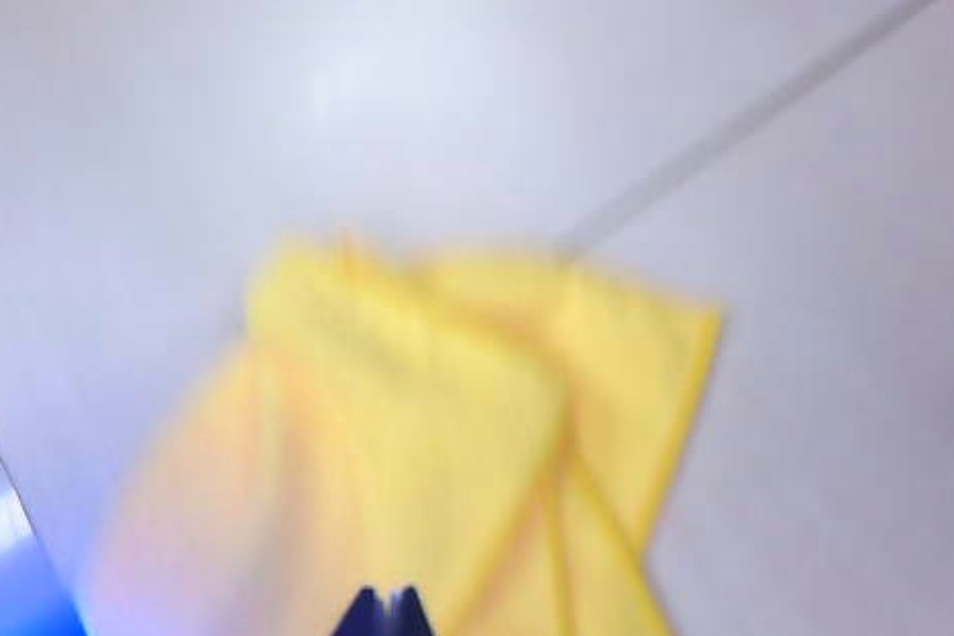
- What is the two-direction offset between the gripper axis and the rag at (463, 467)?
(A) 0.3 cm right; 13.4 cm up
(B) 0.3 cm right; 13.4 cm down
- B
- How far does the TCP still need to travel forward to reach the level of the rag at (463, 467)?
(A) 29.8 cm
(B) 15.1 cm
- B
